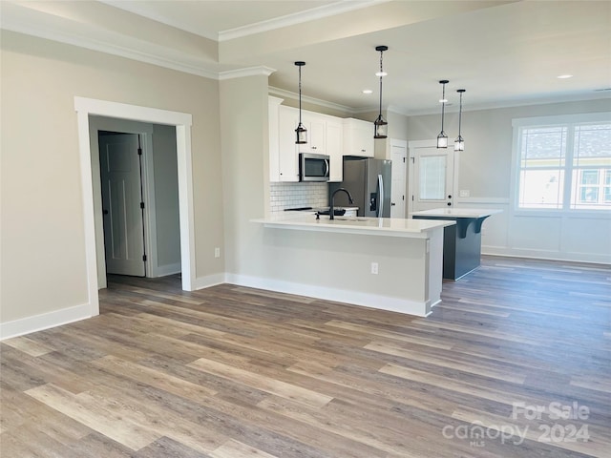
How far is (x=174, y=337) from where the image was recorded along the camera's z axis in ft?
12.3

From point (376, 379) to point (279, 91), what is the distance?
4605mm

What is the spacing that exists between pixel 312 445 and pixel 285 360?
3.52ft

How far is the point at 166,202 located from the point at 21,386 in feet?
12.8

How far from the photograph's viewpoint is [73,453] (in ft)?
7.00

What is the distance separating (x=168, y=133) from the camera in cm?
640

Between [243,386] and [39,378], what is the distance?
4.69 ft

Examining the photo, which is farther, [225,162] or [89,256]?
[225,162]

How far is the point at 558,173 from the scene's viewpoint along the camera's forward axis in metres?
7.20

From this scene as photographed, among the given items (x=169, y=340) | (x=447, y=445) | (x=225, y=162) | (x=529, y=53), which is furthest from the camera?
(x=225, y=162)

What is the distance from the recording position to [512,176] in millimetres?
7555

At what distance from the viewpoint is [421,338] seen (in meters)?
3.67

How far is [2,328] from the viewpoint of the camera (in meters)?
3.67

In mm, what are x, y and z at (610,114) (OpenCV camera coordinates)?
(4776, -1786, 6750)

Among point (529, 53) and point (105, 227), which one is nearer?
point (529, 53)

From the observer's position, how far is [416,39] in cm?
404

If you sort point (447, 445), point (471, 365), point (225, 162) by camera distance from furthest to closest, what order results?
point (225, 162) > point (471, 365) > point (447, 445)

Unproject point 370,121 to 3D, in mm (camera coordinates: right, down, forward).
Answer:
(1215, -1995, 8008)

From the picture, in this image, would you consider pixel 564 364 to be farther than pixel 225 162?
No

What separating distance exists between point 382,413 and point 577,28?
3640 mm

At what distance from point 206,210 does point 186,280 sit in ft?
2.99

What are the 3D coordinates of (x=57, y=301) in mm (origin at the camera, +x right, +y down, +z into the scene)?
(-2316, 674, 4031)

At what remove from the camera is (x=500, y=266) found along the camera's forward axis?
6707 millimetres
